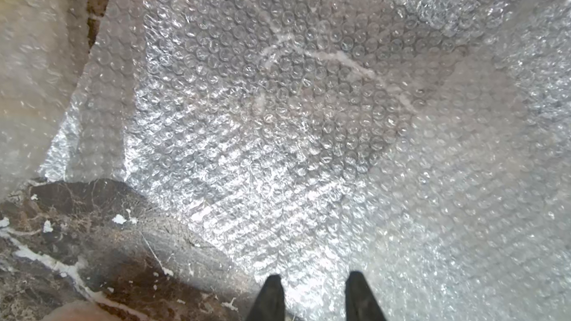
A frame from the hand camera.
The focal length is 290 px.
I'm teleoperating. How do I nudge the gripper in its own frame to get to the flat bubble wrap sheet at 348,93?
Roughly 25mm to the right, 12mm up and 142mm forward.

